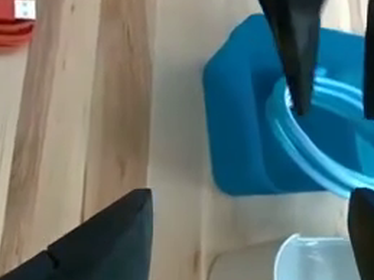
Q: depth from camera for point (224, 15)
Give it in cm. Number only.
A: 39
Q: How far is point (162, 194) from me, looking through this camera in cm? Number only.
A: 33
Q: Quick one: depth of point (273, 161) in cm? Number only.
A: 31
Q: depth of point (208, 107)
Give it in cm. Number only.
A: 35
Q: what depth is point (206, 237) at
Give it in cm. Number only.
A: 34
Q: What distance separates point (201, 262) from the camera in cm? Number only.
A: 33
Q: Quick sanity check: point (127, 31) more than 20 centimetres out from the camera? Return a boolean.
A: true
